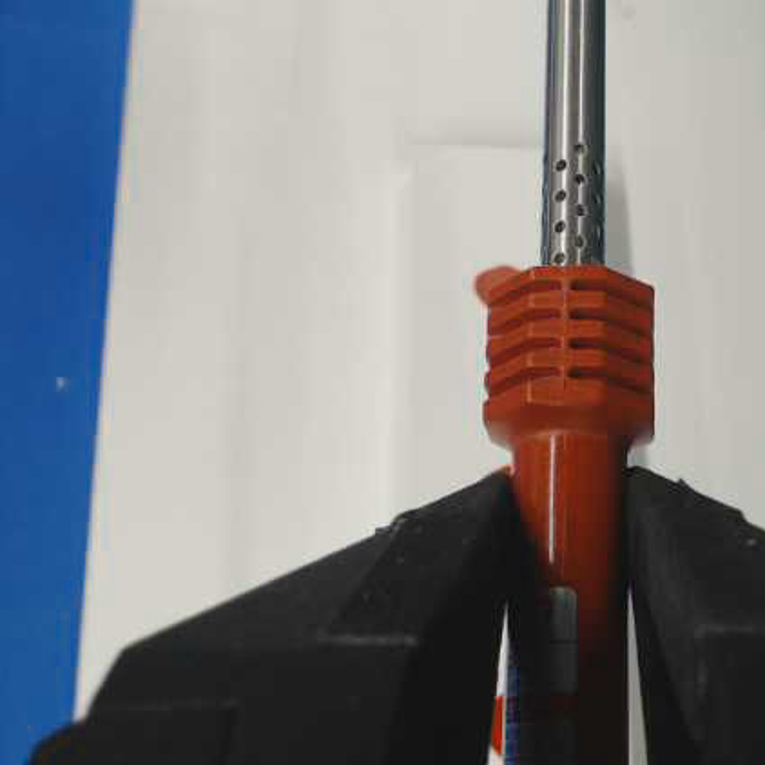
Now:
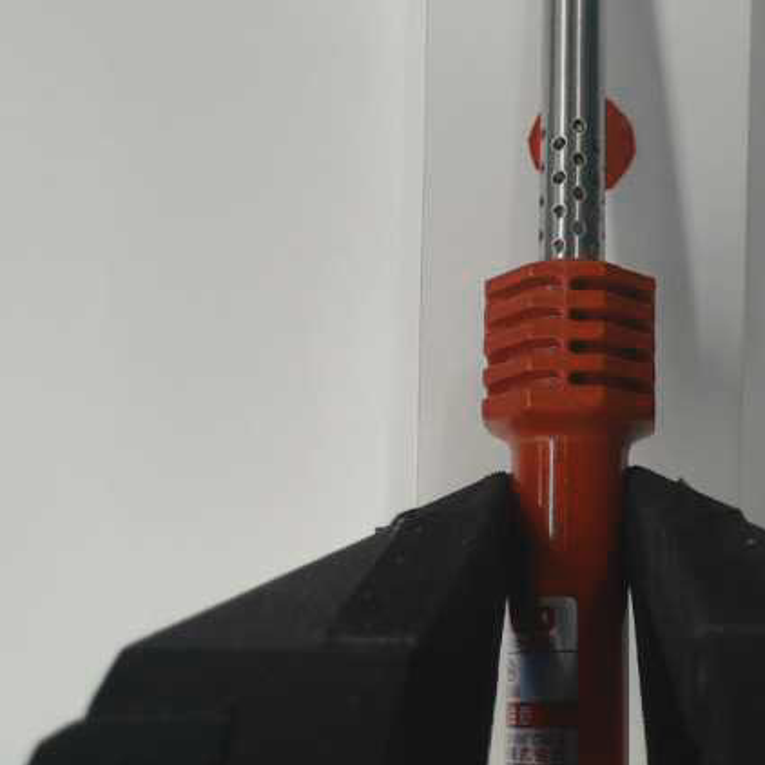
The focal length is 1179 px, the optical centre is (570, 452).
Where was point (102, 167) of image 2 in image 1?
[225, 529]
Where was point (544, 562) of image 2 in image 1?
moved
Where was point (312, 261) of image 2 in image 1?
hidden
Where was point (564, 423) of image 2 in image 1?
moved
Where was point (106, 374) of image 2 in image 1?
hidden
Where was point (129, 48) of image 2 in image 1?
[247, 455]
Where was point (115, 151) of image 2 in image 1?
[234, 519]
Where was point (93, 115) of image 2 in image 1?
[221, 496]
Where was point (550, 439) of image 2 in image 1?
moved
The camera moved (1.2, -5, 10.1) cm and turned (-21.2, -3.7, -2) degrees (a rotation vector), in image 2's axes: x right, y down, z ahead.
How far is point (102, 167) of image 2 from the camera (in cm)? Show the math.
Same point in image 1: (225, 529)
Lens distortion: small
Without the rotation = (225, 529) rotated by (21.2, 3.7, 2) degrees = (298, 72)
Disparity in x = 298 - 102 = 196 px
Pixels from centre = 298 - 570 = -272 px
Depth = (focal length * move right - pixels from centre * move ahead) / disparity = (1179 * 1.2 - (-272) * 10.1) / 196 = (1414.8 - (-2747.2)) / 196 = 4162 / 196 = 21.2 cm
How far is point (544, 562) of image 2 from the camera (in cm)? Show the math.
Same point in image 1: it moved, so can't triangulate
Depth ~ 15.1 cm
